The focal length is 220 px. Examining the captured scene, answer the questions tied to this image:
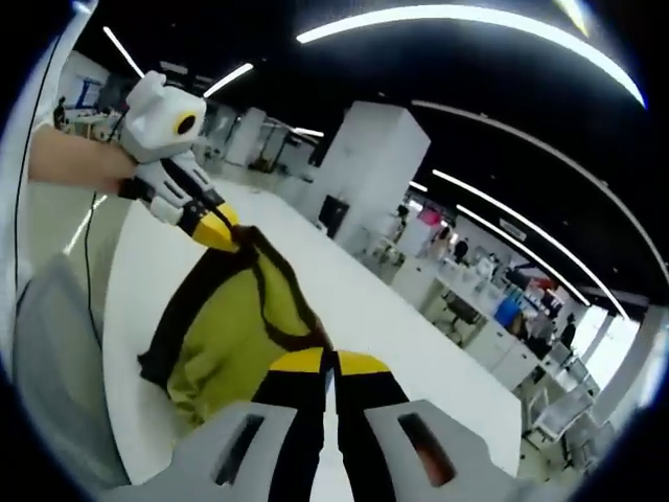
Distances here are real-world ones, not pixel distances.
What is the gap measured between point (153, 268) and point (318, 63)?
3.624m

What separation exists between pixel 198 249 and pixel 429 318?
3.148m

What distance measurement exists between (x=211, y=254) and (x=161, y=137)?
0.131 meters

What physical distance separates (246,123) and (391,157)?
4648mm

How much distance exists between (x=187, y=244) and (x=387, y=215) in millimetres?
2437

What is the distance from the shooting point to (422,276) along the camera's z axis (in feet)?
7.475

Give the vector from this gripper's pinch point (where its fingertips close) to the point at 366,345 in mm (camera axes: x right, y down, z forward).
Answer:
(97, 227, 493)

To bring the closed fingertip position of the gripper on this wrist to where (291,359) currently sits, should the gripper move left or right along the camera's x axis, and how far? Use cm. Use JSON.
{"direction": "left", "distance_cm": 3.0}

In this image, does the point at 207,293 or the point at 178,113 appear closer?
the point at 178,113

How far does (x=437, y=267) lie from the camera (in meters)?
2.639

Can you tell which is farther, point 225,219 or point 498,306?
point 498,306

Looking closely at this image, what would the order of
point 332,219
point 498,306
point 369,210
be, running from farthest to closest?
point 369,210
point 332,219
point 498,306

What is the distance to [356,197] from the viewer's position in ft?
9.666

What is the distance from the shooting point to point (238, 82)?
3942 mm

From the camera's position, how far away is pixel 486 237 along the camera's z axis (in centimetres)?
587.8

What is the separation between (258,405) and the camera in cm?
5.7

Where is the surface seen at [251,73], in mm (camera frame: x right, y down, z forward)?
(-1701, -3830, 3397)

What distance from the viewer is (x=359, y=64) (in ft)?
7.340

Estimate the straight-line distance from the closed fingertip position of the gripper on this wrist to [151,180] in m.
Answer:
0.213

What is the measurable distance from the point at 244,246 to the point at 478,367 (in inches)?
42.42

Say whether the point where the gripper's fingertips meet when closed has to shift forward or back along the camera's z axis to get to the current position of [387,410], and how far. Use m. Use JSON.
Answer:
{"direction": "back", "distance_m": 0.073}

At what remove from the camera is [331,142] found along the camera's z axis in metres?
3.395

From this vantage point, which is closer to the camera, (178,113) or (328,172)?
(178,113)

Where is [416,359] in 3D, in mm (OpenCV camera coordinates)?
(295, 369, 658)

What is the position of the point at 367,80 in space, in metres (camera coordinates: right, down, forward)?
(0.555, -2.583, 2.570)

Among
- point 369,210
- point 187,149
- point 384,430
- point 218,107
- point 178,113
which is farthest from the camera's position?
point 218,107

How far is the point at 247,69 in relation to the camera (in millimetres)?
3085
